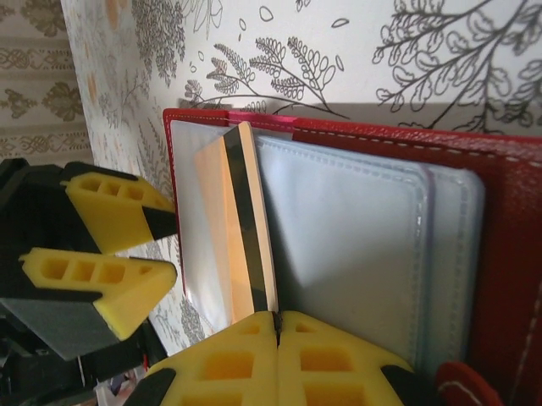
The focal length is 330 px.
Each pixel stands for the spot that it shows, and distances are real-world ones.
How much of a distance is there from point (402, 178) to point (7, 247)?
0.163m

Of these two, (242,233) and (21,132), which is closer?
(242,233)

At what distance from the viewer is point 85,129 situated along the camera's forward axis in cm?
61.8

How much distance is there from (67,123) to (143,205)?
1.758 feet

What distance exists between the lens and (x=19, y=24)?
53.9 centimetres

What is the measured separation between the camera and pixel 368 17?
64 mm

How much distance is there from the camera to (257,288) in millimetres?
101

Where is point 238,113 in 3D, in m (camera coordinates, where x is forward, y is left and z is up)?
(0.109, 0.012, 0.029)

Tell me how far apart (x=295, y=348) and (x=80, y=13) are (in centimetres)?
43.5

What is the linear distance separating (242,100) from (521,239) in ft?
0.288

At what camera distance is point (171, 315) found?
283 millimetres

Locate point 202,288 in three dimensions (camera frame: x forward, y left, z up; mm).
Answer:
(159, 34, -41)

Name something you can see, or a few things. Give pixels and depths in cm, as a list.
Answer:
- red card holder (507, 219): 4.8 cm
- yellow credit card (245, 228): 10.3 cm

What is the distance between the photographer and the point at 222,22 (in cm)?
11.1

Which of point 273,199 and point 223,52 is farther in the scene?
point 223,52

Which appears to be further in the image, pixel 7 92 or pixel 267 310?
pixel 7 92

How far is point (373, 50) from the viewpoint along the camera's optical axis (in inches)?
2.55

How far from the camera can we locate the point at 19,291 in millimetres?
129
